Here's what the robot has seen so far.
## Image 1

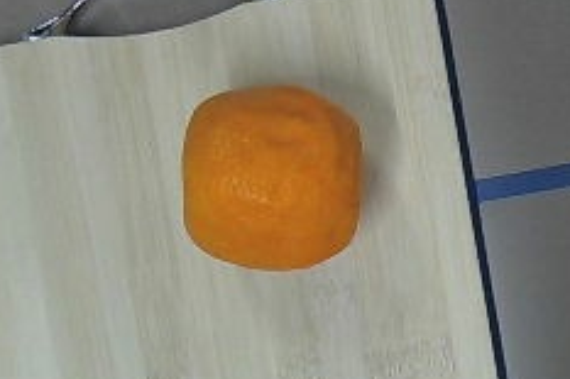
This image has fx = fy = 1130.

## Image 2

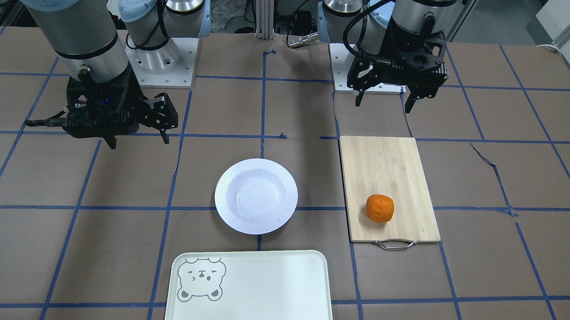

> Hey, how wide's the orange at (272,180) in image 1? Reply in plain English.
My estimate is 2.6 in.
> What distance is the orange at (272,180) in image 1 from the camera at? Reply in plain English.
About 16.3 in from the camera.
